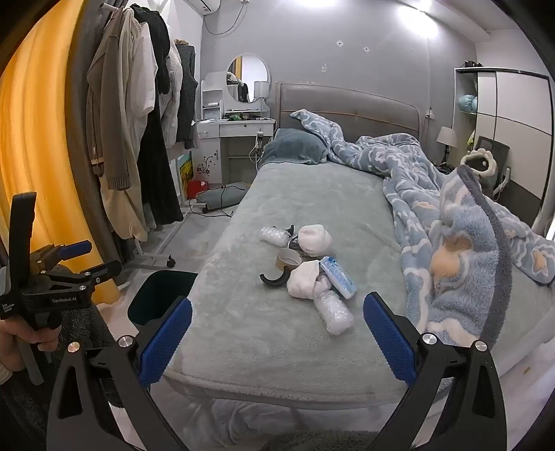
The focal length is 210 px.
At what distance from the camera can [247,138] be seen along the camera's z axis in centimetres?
185.3

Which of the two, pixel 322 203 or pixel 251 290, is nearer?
pixel 251 290

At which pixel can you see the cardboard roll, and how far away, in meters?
[289, 261], 0.370 meters

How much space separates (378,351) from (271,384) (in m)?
0.145

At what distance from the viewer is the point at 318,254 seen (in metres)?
0.383

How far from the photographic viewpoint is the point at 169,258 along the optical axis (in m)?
1.001

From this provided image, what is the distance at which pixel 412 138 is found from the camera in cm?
142.9

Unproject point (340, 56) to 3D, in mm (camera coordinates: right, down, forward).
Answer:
(623, -1758, 1494)

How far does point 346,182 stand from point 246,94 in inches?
60.67

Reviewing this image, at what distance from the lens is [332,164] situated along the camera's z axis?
1199 millimetres

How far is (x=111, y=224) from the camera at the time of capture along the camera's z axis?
75.2cm

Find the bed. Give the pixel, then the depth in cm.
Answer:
(278, 347), 24.3 cm

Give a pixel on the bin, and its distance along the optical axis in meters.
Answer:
[163, 298], 0.618 meters

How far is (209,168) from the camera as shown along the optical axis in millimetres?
1848

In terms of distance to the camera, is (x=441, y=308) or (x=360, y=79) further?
(x=360, y=79)

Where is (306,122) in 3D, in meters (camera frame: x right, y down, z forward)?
(0.214, -0.820, 1.418)

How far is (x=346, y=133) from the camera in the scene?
5.601 feet

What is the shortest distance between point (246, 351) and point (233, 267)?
177mm

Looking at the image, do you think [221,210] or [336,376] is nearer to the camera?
[336,376]

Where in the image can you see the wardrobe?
[513, 132]

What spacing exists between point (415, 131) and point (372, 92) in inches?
23.12
